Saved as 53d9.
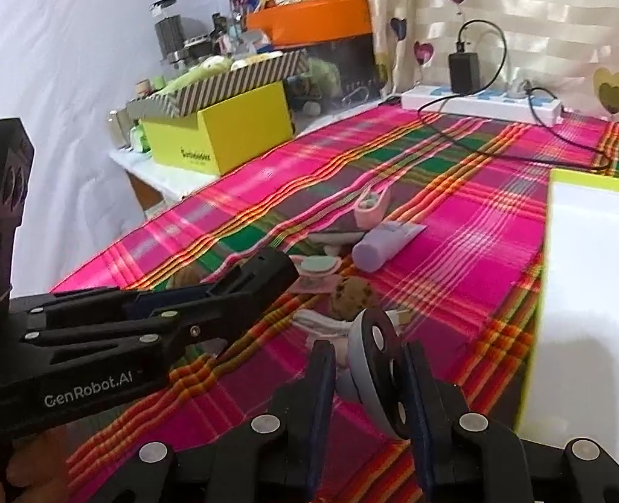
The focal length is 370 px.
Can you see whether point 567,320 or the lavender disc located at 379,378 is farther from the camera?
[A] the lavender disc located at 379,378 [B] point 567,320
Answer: B
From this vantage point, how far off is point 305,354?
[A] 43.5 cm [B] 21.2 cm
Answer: B
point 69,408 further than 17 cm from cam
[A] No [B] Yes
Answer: A
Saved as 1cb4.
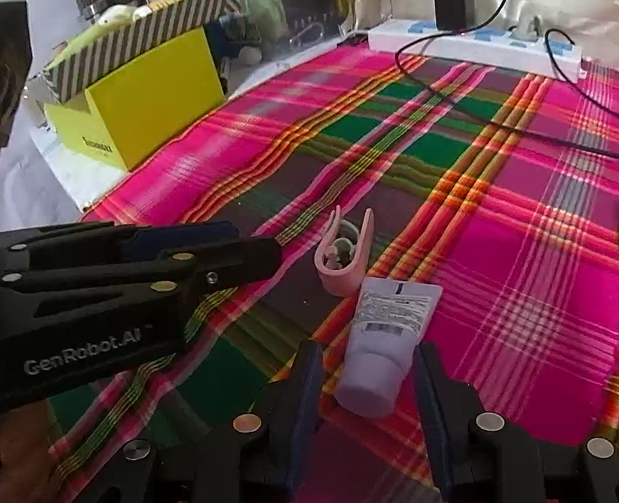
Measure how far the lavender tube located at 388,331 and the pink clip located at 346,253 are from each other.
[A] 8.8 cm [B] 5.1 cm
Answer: B
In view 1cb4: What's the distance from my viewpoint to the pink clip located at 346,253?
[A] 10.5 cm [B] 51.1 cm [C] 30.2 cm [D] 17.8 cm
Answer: D
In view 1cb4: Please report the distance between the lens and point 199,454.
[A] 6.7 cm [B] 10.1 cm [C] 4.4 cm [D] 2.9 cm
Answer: A
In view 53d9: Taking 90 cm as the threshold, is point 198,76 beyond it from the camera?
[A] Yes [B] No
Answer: B
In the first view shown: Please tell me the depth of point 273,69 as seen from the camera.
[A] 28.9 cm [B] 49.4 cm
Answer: B
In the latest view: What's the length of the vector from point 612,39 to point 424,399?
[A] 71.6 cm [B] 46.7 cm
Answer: B
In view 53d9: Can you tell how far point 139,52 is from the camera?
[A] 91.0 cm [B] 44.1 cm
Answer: A
